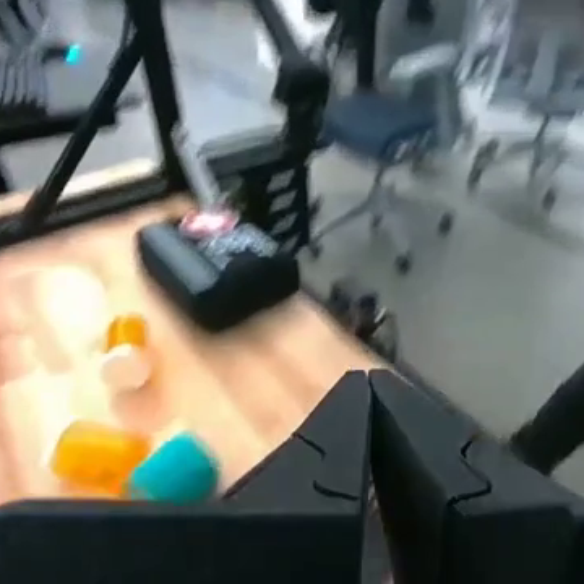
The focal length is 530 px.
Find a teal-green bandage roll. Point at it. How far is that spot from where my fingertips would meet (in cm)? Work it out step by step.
Where the fingertips would meet: pixel (369, 388), depth: about 11.0 cm
Teal-green bandage roll: pixel (174, 477), depth: about 37.2 cm
Forward = object depth - fingertip depth = 37.2 - 11.0 = 26.2 cm
Right of the fingertips: about -11.4 cm
Down from the fingertips: about 11.0 cm
Total distance = sqrt(forward^2 + right^2 + down^2) = sqrt(26.2^2 + (-11.4)^2 + 11.0^2) = 30.6 cm
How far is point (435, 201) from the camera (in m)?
2.602
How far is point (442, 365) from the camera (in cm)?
172.5
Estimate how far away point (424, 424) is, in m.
0.078
